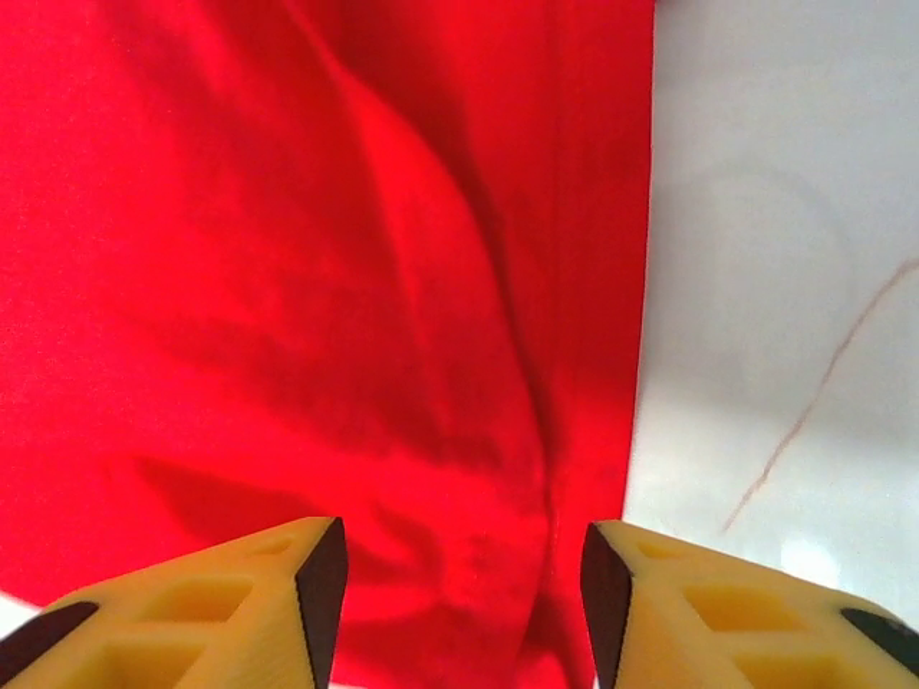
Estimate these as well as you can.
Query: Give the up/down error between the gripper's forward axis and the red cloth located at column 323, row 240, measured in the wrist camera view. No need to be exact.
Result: 35 millimetres up
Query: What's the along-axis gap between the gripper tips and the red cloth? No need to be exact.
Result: 57 millimetres
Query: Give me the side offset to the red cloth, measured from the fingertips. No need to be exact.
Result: 32 millimetres to the left
